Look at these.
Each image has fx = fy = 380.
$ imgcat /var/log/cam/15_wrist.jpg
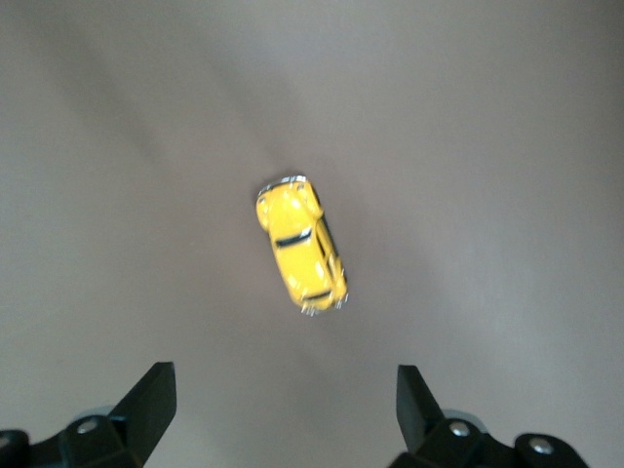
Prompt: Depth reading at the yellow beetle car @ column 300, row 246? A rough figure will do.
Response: 28 cm

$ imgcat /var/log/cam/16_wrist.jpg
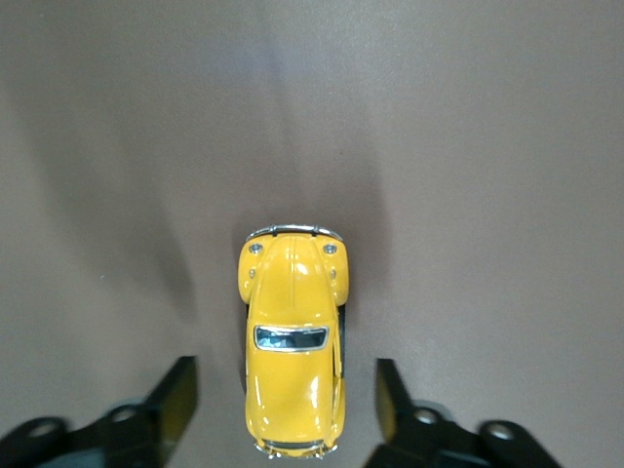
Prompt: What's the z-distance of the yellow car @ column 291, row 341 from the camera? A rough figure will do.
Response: 15 cm

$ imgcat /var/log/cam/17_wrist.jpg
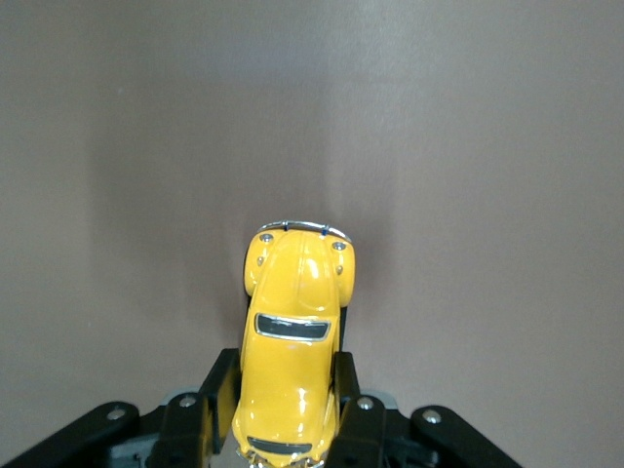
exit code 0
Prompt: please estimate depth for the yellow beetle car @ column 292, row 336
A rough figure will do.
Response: 15 cm

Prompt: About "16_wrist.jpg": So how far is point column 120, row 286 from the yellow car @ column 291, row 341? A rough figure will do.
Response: 9 cm

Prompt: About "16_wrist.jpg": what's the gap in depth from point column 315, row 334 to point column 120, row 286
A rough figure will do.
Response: 3 cm

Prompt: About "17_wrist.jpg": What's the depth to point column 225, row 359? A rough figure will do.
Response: 15 cm

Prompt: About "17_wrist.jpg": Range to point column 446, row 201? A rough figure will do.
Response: 17 cm

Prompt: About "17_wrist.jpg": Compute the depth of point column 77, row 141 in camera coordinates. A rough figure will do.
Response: 17 cm

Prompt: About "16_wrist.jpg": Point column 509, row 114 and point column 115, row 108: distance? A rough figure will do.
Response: 17 cm

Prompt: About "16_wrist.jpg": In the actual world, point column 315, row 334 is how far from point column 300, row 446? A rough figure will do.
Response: 5 cm

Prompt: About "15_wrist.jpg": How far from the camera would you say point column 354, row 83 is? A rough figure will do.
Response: 26 cm

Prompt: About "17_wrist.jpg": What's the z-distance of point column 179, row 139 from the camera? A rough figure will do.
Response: 17 cm

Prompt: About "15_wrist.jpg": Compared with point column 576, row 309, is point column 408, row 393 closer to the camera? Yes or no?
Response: Yes

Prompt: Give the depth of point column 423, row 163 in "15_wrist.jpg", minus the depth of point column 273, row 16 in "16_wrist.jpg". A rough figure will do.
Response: 13 cm

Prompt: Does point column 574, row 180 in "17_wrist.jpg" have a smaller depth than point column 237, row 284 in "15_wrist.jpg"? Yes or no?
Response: Yes

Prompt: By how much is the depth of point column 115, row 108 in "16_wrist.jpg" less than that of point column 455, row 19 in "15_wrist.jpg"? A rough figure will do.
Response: 9 cm

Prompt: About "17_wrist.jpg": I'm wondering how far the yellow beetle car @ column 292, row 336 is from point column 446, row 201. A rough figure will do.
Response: 9 cm

